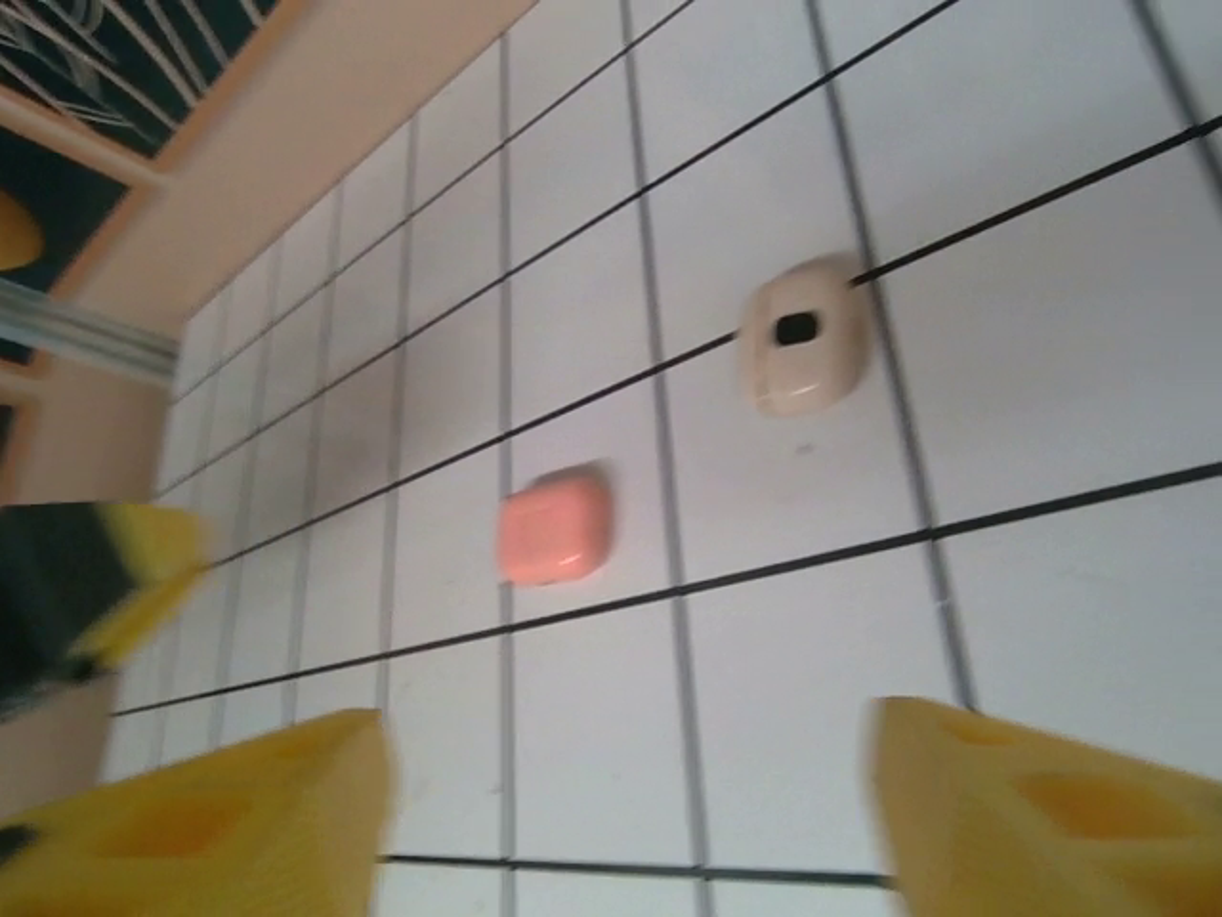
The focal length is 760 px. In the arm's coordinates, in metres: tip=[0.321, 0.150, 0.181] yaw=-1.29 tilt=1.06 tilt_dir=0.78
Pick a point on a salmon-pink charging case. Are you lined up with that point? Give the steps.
Salmon-pink charging case: pixel (554, 535)
Where the gripper would land, going straight down: (1015, 764)
Error right in the image ≈ -0.157 m
Error up in the image ≈ 0.096 m
Image right, in the arm's axes = (cos(yaw), sin(yaw)) = (cos(-1.29), sin(-1.29)) = (0.277, -0.961)
Image up, in the arm's axes = (-sin(yaw), cos(yaw)) = (0.961, 0.277)
Move = error right × image right + error up × image up = -0.157 × (0.277, -0.961) + 0.096 × (0.961, 0.277) = (0.049, 0.177) m
New position = tip + move = (0.321, 0.150) + (0.049, 0.177) = (0.370, 0.327) m
Length of the move = √(0.049² + 0.177²) = 0.184 m
Lined up (within 0.02 m)? 0.184 ≥ 0.02, so no
